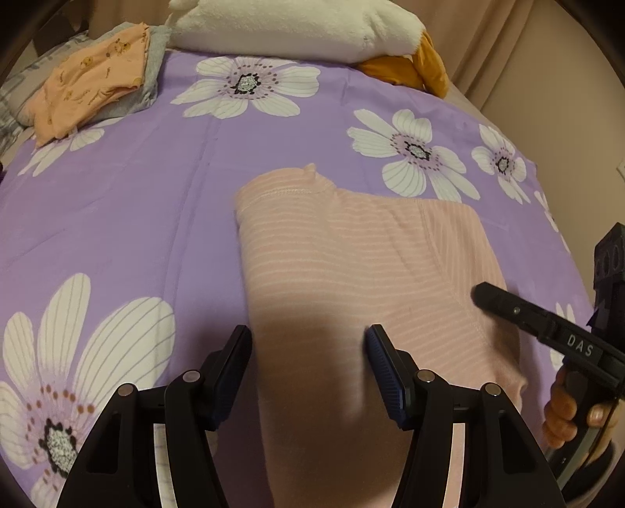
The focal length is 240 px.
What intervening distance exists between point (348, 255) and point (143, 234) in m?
0.153

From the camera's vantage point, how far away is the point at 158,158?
0.197 meters

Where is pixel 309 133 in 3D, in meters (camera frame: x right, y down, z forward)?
(-0.003, -0.171, 0.272)

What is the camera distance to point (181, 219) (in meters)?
0.166

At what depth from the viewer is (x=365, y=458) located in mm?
87

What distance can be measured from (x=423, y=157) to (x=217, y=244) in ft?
1.061

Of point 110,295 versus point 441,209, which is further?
point 441,209

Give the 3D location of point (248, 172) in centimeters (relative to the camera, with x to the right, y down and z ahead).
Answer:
(-5.9, -9.0, 20.8)

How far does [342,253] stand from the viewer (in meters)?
0.142

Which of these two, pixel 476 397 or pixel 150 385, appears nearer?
pixel 476 397

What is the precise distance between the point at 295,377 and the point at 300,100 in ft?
1.289

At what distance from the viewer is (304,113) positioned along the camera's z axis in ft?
0.989

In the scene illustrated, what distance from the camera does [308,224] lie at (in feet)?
0.455

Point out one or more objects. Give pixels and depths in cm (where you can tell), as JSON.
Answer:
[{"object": "orange cushion", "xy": [410, 70]}, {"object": "pink striped garment", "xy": [351, 266], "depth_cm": 14.1}, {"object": "purple flowered bedspread", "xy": [136, 218], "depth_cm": 15.7}, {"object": "white plush pillow", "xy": [289, 27]}]

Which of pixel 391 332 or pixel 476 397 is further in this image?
pixel 391 332

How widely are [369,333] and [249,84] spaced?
413mm

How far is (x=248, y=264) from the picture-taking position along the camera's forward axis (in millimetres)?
129

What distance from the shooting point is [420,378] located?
73 mm
